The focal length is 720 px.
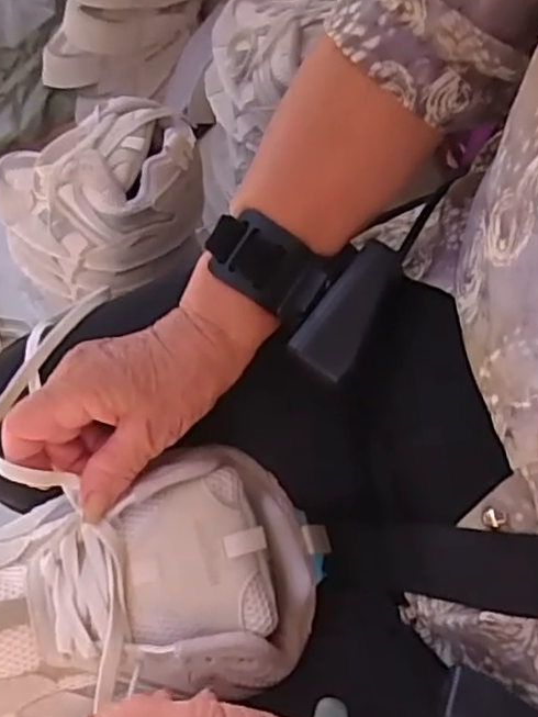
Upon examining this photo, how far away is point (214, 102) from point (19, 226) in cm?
23.4

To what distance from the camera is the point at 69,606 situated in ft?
1.130

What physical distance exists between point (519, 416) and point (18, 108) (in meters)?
0.883

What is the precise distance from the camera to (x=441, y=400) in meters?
0.314

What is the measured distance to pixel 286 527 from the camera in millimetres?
378

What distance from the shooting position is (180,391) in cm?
33.9

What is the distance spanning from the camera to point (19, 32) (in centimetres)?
99.6

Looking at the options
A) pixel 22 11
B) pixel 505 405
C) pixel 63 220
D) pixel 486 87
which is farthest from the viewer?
pixel 22 11

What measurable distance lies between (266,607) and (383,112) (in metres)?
0.235

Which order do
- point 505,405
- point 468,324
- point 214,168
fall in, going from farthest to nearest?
point 214,168 → point 468,324 → point 505,405

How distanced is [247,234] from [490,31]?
0.435ft

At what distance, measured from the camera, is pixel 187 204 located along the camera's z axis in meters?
0.580

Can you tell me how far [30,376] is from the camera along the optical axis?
40.9 cm

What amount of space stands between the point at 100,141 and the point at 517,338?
1.390ft

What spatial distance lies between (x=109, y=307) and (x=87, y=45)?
48.4cm

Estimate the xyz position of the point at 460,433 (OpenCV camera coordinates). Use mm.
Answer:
(80, 31, 305)

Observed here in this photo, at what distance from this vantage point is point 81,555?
358 millimetres

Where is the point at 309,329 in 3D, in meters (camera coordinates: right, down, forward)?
(0.019, -0.014, 0.338)

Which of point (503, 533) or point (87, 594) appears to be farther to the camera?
point (87, 594)

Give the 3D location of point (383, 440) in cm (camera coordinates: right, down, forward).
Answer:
(5.7, 4.0, 35.8)

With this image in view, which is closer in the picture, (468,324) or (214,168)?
(468,324)

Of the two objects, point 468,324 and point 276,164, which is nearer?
point 468,324

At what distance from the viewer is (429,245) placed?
0.364 m
